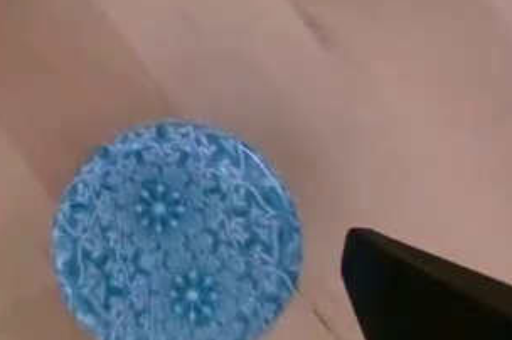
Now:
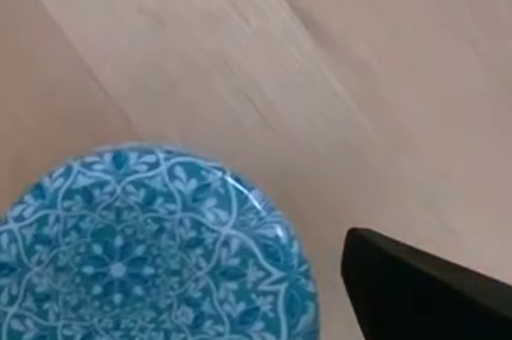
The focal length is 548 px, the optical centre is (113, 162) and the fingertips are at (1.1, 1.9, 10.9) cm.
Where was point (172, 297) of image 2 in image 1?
[197, 227]
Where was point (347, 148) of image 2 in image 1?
[339, 125]
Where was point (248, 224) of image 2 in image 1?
[252, 177]
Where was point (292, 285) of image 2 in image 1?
[283, 221]
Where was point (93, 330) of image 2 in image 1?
[141, 251]
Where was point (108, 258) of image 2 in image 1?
[153, 200]
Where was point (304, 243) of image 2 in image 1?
[292, 192]
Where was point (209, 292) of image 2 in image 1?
[224, 224]
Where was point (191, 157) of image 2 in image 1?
[212, 129]
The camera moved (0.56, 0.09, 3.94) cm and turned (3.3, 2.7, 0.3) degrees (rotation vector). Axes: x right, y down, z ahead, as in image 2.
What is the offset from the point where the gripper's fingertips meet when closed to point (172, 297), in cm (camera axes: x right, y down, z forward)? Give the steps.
Same point in image 1: (197, 227)
Lens distortion: small
Without the rotation = (197, 227) rotated by (-3.3, -2.7, -0.3) degrees = (172, 258)
Disparity in y = 258 - 297 = -39 px
Pixels from centre = 258 - 162 = 96 px
Depth = (focal length × move down - pixels from centre × move ahead) / disparity = (548 × 0.09 - 96 × 3.94) / (-39) = (49.32 - 378.24) / (-39) = -328.92 / (-39) = 8.4 cm
Right of the camera = (x - centre x) × depth / focal length = (172 - 113) × 8.4 / 548 = 0.9 cm
Down from the camera = (y - centre y) × depth / focal length = (297 - 162) × 8.4 / 548 = 2.1 cm
Offset = (right, down, depth) - fingertips = (0.9, 2.1, 8.4) - (1.1, 1.9, 10.9) = (-0.2, 0.2, -2.5) cm
Between the fingers? yes
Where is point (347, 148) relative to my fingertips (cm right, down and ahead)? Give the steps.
Same point in image 1: (339, 125)
Lens distortion: small
Without the rotation = (339, 125) rotated by (-3.3, -2.7, -0.3) degrees = (309, 156)
Disparity in x = 309 - 347 = -38 px
Pixels from centre = 309 - 113 = 196 px
Depth = (focal length × move right - pixels from centre × move ahead) / disparity = (548 × 0.56 - 196 × 3.94) / (-38) = (306.88 - 772.24) / (-38) = -465.36 / (-38) = 12.2 cm
Right of the camera = (x - centre x) × depth / focal length = (347 - 113) × 12.2 / 548 = 5.2 cm
Down from the camera = (y - centre y) × depth / focal length = (148 - 162) × 12.2 / 548 = -0.3 cm
Offset = (right, down, depth) - fingertips = (5.2, -0.3, 12.2) - (1.1, 1.9, 10.9) = (4.1, -2.2, 1.3) cm
Between the fingers? no
